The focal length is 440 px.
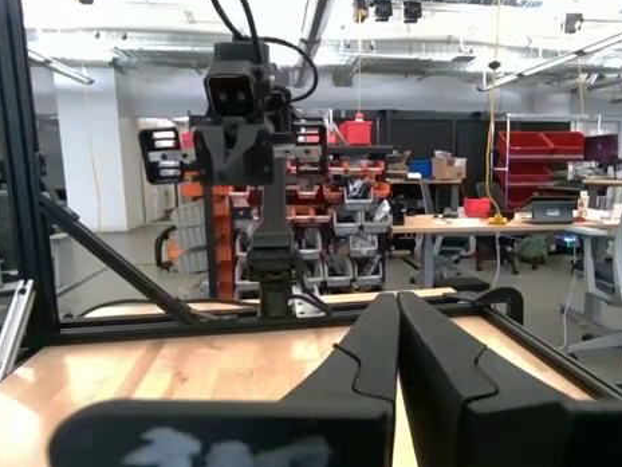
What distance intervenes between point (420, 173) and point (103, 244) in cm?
321.8

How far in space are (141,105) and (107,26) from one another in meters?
0.824

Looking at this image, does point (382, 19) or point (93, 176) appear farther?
point (93, 176)

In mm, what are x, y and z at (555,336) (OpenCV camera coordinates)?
(1445, 607, 2417)

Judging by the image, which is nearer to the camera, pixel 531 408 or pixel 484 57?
pixel 531 408

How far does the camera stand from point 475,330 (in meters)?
0.669

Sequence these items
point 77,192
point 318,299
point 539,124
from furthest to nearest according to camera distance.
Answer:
point 77,192
point 539,124
point 318,299

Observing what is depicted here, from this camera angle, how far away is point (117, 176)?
16.041ft

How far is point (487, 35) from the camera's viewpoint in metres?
4.363

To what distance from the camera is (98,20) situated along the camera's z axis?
4.329m

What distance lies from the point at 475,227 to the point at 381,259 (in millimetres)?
552

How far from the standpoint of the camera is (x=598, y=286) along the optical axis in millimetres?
2051

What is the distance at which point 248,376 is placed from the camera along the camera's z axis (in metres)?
0.565

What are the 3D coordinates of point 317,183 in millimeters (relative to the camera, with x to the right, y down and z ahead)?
(34, -244, 2116)

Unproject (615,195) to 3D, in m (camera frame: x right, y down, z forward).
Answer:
(2.369, -0.297, 3.133)

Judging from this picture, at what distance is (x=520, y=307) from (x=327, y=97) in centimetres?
438.6

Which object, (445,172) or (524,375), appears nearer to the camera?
(524,375)

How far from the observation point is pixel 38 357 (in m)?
0.641

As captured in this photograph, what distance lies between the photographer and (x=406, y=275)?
3.413 meters

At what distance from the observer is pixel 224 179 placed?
406 millimetres

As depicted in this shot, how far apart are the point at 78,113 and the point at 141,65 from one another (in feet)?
2.748

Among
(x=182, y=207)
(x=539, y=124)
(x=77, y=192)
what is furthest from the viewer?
(x=77, y=192)

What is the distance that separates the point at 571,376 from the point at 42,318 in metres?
0.740
